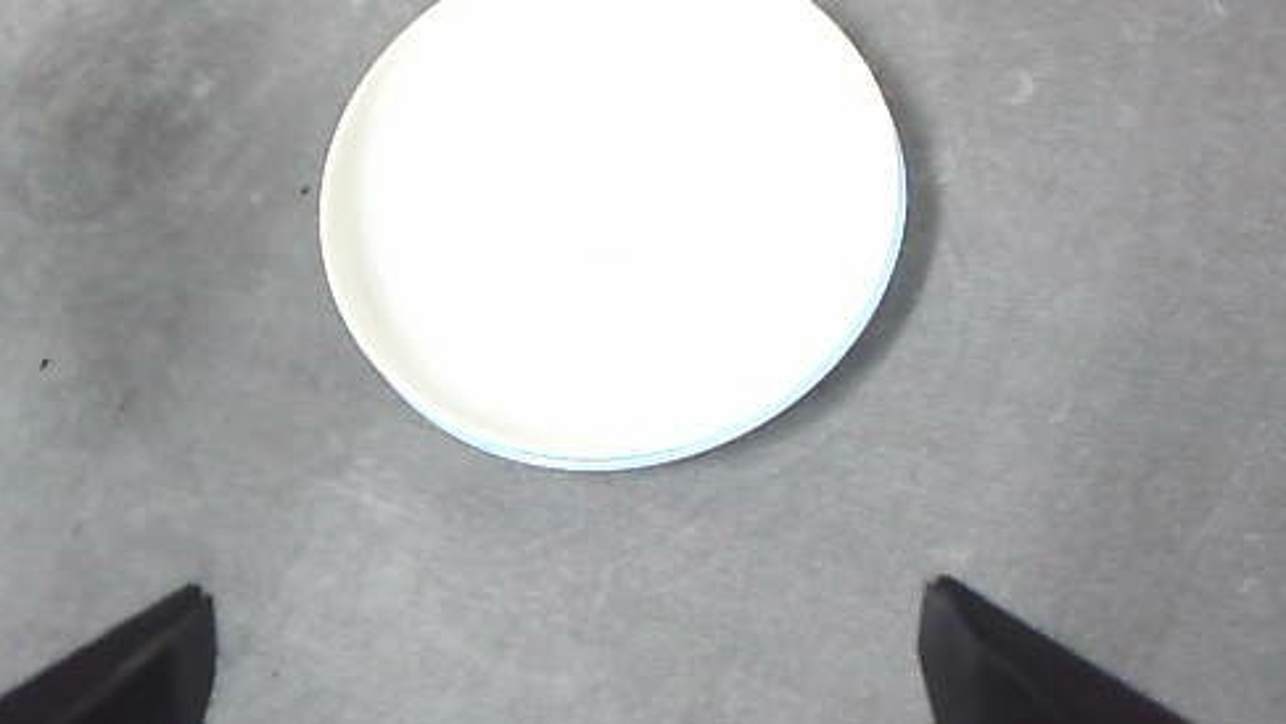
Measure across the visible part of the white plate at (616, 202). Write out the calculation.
Actual size ≈ 20.4 cm
Edges: (354, 335), (871, 76)
Size in the image = √((871 - 354)² + (335 - 76)²) = 578 px
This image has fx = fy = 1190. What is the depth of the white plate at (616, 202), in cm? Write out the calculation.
Distance = focal length · actual size / size in the image = 1190 · 20.4 / 578 = 42.0 cm
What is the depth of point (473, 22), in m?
0.48
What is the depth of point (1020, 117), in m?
0.43
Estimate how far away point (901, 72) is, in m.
0.45
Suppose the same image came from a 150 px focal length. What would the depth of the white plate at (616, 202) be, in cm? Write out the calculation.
Distance = focal length · actual size / size in the image = 150 · 20.4 / 578 = 5.3 cm
